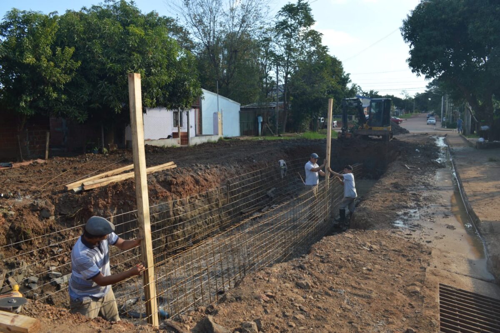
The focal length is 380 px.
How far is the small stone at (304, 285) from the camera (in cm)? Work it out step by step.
Edges: (295, 283), (311, 285)
Real size ~ 18.3 cm
Size in the image = sqrt((311 - 295)**2 + (285 - 283)**2) = 16 px
Depth = focal length * real size / size in the image = 380 * 18.3 / 16 = 434.6 cm
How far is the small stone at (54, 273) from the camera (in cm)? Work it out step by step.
Edges: (46, 275), (62, 275)
Real size ~ 24.0 cm
Size in the image = 62 - 46 = 16 px
Depth = focal length * real size / size in the image = 380 * 24.0 / 16 = 570.0 cm
